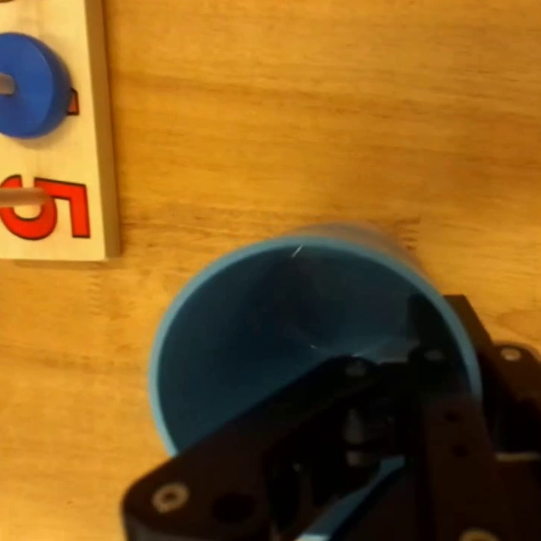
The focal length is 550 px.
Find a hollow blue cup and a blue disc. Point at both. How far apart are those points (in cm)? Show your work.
Hollow blue cup: pixel (297, 303), depth ≈ 20.7 cm
Blue disc: pixel (23, 115), depth ≈ 20.4 cm
Difference in the image plane ≈ 12.3 cm
Depth difference = 20.7 − 20.4 = 0.3 cm
Distance = √(difference in the image plane² + depth difference²) = √(12.3² + 0.3²) = 12.3 cm
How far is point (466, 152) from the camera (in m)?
0.200
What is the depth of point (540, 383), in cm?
11.5
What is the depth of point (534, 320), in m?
0.206
